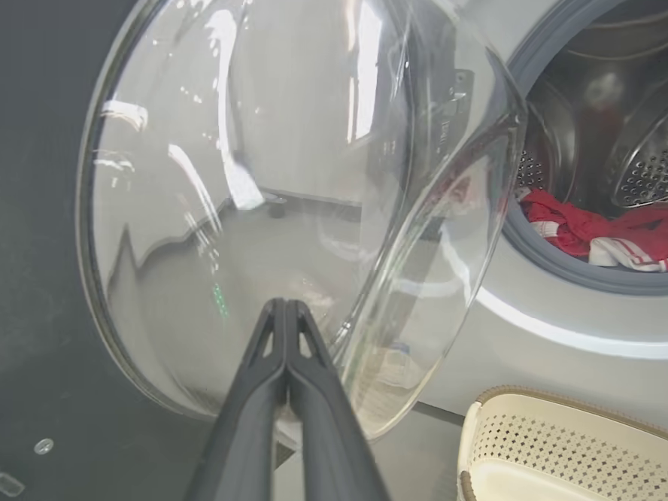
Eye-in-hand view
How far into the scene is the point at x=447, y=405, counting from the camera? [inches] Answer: It's 23.7 inches away.
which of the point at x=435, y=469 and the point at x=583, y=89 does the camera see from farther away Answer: The point at x=583, y=89 is farther.
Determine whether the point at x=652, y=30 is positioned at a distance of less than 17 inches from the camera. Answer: no
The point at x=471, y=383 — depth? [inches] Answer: About 22.9 inches.
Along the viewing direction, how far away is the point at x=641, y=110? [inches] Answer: It's 26.1 inches away.
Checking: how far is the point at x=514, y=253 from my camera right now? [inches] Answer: Roughly 19.3 inches from the viewpoint.
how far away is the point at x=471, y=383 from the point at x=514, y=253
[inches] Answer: I'd say 8.6 inches.
